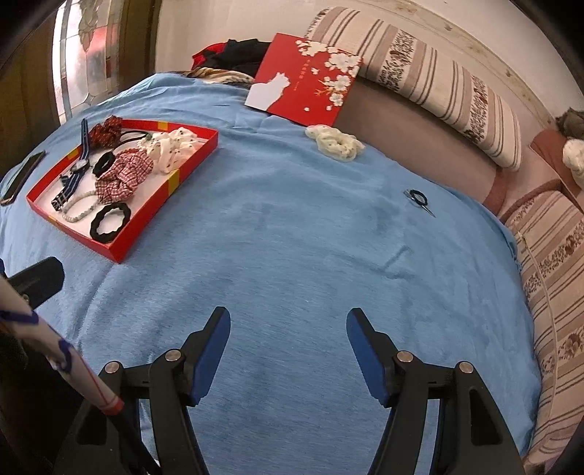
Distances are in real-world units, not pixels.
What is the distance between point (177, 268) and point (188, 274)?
14 mm

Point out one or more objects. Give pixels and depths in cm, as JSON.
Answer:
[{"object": "blue-covered tabletop", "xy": [292, 256], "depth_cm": 25.3}, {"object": "cream scrunchie", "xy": [336, 143], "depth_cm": 41.5}]

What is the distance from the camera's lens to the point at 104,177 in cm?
20.4

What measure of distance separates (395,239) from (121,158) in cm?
42.8

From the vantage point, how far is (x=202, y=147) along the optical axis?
11.44 inches

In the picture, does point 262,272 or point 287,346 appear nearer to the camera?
point 287,346

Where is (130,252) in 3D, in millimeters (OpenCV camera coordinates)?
(-170, 0, 200)

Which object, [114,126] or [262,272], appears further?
[114,126]

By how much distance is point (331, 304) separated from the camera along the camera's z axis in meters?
0.228

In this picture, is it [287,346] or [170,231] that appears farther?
[170,231]

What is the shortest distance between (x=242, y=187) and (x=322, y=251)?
142mm

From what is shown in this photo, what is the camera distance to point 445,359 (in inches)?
8.20

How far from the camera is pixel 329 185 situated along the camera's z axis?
0.349m

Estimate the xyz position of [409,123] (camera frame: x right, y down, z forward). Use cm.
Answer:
(33.4, -35.4, 47.9)

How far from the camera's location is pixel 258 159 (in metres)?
0.347

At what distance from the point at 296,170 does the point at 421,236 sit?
0.244m

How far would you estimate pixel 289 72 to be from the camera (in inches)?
16.68

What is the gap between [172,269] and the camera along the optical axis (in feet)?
0.670
